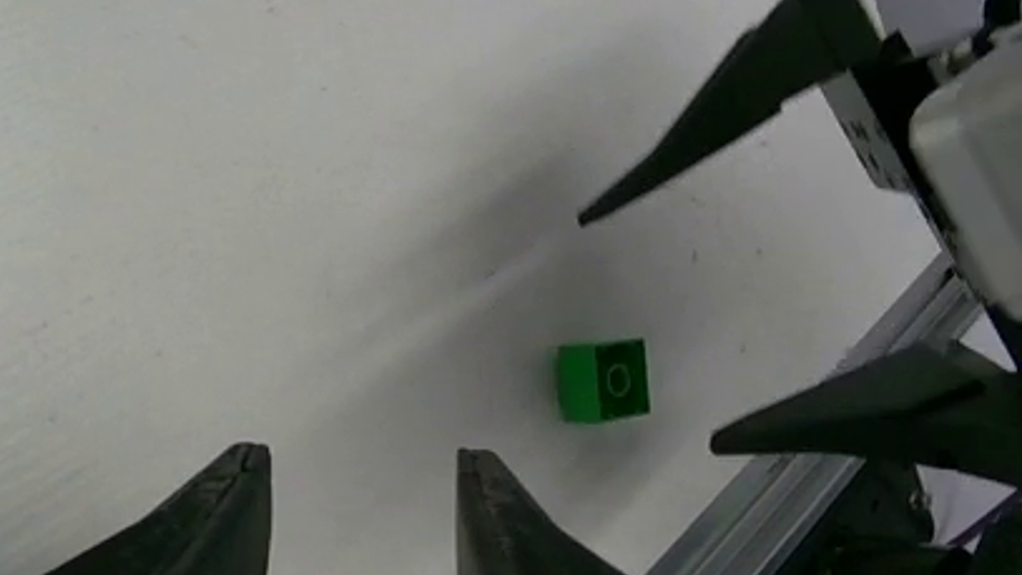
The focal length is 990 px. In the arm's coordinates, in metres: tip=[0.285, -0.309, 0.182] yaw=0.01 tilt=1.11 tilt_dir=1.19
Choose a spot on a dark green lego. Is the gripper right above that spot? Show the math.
Dark green lego: pixel (601, 380)
Spot straight below the gripper: (24, 459)
Error right in the picture ≈ 0.218 m
Error up in the picture ≈ 0.031 m
Picture right, in the arm's axes = (cos(yaw), sin(yaw)) = (cos(0.01), sin(0.01)) = (1.000, 0.010)
Picture up, in the arm's axes = (-sin(yaw), cos(yaw)) = (-0.010, 1.000)
Move = error right × picture right + error up × picture up = 0.218 × (1.000, 0.010) + 0.031 × (-0.010, 1.000) = (0.218, 0.033) m
New position = tip + move = (0.285, -0.309) + (0.218, 0.033) = (0.503, -0.276) m
Distance to move = √(0.218² + 0.033²) = 0.220 m
Lined up (within 0.02 m)? 0.220 ≥ 0.02, so no
